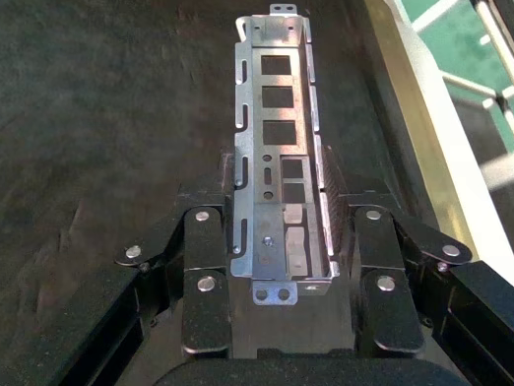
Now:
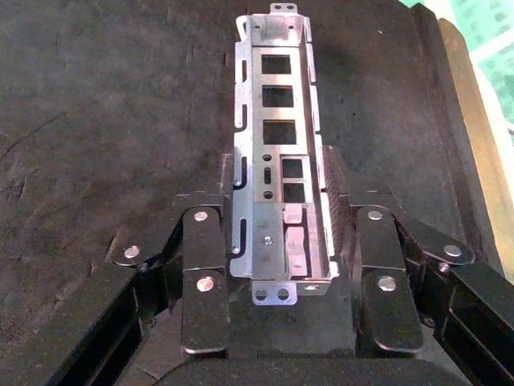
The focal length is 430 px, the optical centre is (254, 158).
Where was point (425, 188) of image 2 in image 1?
[359, 145]
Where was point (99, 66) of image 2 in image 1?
[48, 70]
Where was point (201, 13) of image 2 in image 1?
[134, 14]
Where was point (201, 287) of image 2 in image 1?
on the gripper
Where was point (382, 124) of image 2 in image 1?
hidden
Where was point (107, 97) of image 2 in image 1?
[58, 96]
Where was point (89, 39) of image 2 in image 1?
[36, 49]
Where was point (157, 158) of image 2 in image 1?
[107, 141]
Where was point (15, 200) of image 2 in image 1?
out of view
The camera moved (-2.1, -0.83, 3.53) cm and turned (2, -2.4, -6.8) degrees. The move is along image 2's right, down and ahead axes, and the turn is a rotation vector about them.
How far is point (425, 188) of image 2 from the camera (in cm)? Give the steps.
Same point in image 1: (359, 145)
Lens distortion: small
With the camera's turn undone = (359, 145) rotated by (-2, 2.4, 6.8) degrees = (378, 174)
Shift in x = 378 - 425 = -47 px
Pixels from centre = 378 - 254 = 124 px
Depth = (focal length * move right - pixels from centre * move ahead) / shift = (430 * (-2.1) - 124 * 3.53) / (-47) = (-903 - 437.72) / (-47) = -1340.72 / (-47) = 28.5 cm
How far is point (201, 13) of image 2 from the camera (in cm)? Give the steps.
Same point in image 1: (134, 14)
Lens distortion: small
With the camera's turn undone = (134, 14) rotated by (-2, 2.4, 6.8) degrees = (171, 20)
Shift in x = 171 - 201 = -30 px
Pixels from centre = 171 - 254 = -83 px
Depth = (focal length * move right - pixels from centre * move ahead) / shift = (430 * (-2.1) - (-83) * 3.53) / (-30) = (-903 - (-292.99)) / (-30) = -610.01 / (-30) = 20.3 cm
